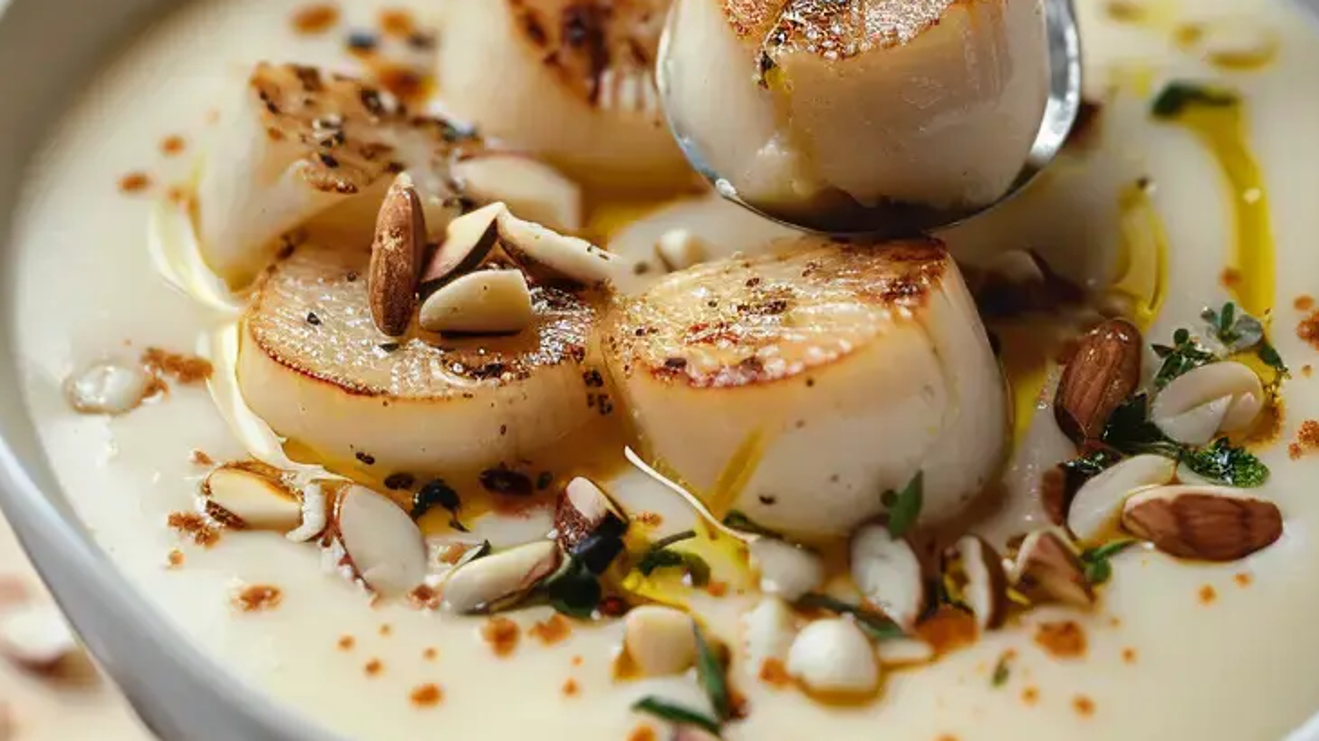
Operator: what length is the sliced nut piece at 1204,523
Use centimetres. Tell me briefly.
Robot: About 1.6 cm, I think.
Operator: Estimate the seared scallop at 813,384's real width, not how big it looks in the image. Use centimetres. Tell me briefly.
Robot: It's about 4.0 cm across.
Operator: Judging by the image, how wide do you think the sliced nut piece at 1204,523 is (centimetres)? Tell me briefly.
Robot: About 0.7 cm, judging by the image.
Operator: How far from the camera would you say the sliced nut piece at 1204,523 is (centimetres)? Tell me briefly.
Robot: Approximately 37.1 cm.
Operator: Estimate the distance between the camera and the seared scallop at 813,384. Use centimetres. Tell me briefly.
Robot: Looks like 36.5 cm.
